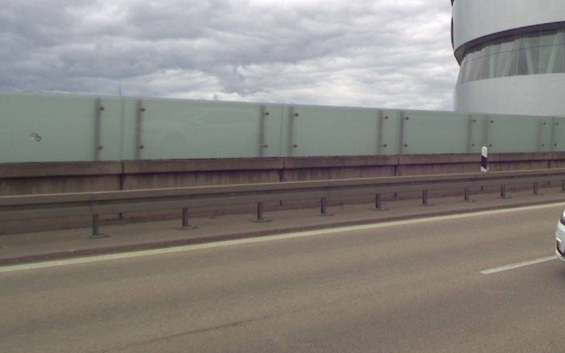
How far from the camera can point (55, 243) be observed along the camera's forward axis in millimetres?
8501

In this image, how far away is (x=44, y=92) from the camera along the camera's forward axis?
31.9 feet

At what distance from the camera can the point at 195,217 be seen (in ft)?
35.0

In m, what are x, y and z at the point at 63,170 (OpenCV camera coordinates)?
(-3.27, -0.10, 9.89)

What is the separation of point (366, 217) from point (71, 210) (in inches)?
186

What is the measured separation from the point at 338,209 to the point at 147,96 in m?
3.90

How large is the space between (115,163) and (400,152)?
614cm

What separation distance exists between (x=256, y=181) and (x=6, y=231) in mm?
3614

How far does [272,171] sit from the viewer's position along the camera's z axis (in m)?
11.8

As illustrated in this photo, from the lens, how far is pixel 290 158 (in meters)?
11.9

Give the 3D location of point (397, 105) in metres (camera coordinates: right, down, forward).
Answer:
(2.57, -1.51, 13.34)

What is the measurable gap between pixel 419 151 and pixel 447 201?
5.35 feet

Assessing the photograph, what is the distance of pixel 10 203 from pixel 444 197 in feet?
28.5

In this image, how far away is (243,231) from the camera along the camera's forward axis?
9.49 meters

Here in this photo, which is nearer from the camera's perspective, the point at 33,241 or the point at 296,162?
the point at 33,241

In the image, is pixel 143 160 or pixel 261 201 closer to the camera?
pixel 143 160

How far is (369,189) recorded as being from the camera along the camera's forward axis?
37.5 feet

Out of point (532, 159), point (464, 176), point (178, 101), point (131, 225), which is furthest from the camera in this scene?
point (532, 159)

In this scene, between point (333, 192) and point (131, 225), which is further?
point (333, 192)

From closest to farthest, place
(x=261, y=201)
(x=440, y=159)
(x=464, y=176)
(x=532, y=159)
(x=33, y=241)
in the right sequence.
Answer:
(x=33, y=241)
(x=261, y=201)
(x=464, y=176)
(x=440, y=159)
(x=532, y=159)

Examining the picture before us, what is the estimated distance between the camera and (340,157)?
12.5m

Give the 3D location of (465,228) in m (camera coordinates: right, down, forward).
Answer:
(2.91, 0.81, 9.42)

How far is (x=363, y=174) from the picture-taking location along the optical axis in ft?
37.0
